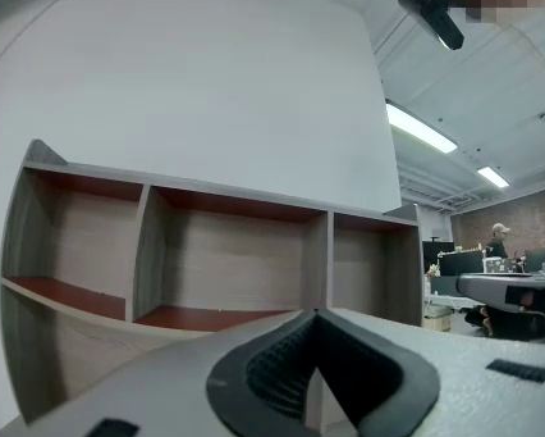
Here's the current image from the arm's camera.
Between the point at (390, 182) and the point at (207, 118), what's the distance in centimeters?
They're about 59.9 centimetres apart.
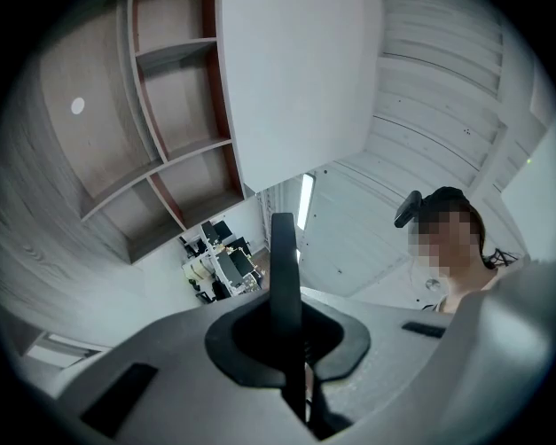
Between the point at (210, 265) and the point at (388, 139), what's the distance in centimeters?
They're about 371.9 centimetres apart.
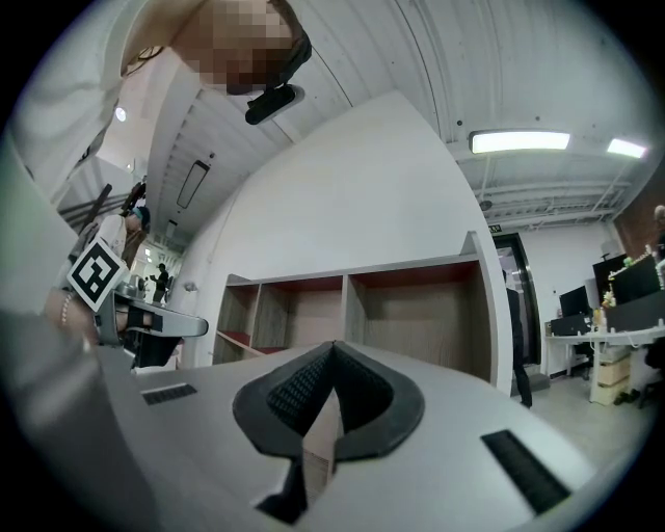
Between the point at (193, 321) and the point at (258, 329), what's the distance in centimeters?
They're about 32.3 centimetres apart.
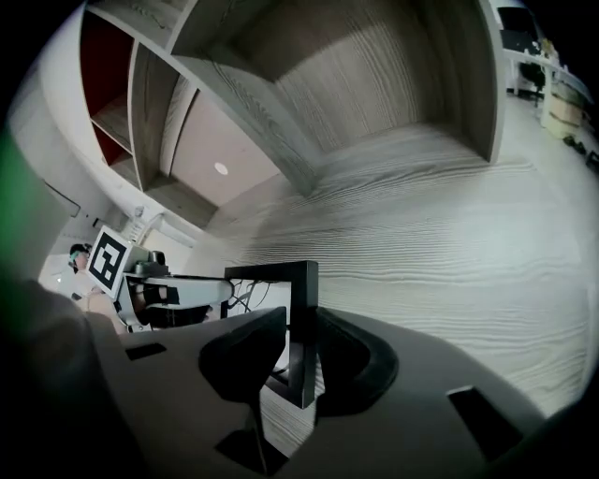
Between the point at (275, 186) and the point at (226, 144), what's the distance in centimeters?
They're about 18.1 centimetres apart.
